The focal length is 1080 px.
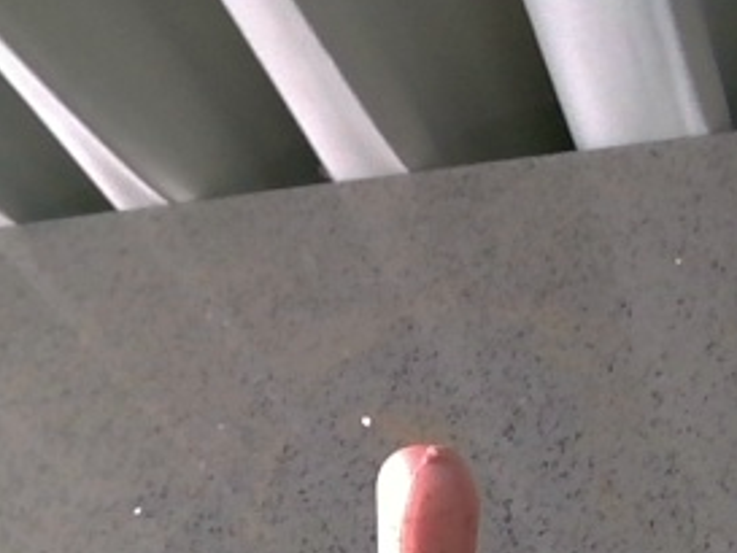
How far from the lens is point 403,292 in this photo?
0.520m

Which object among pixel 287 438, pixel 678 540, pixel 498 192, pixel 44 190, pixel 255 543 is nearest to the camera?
pixel 678 540

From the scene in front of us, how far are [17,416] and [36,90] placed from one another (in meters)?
0.173

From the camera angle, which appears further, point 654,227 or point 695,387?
point 654,227

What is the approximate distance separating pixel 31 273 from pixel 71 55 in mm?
150

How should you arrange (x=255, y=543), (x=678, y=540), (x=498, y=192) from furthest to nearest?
(x=498, y=192), (x=255, y=543), (x=678, y=540)

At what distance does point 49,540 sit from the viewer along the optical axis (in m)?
0.505

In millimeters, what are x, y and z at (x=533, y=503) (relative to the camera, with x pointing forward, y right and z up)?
(421, 65, -90)

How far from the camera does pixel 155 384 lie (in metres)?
0.546

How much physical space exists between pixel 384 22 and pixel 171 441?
0.225m

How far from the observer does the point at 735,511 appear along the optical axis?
1.271 ft

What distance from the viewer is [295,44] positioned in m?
0.513

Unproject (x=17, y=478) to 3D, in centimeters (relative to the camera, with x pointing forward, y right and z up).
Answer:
(54.1, -18.1, -10.4)

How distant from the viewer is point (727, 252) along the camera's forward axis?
464mm

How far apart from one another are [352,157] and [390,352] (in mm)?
125

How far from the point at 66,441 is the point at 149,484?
6.7 cm

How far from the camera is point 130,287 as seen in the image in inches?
23.70

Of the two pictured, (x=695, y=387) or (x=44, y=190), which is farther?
(x=44, y=190)

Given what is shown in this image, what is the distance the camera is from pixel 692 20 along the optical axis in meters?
0.468

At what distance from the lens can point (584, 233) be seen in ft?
1.642

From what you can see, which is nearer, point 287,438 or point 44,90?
point 287,438

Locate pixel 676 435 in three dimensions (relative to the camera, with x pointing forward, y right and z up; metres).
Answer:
(0.417, 0.120, -0.062)

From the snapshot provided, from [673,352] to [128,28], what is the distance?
1.053 feet
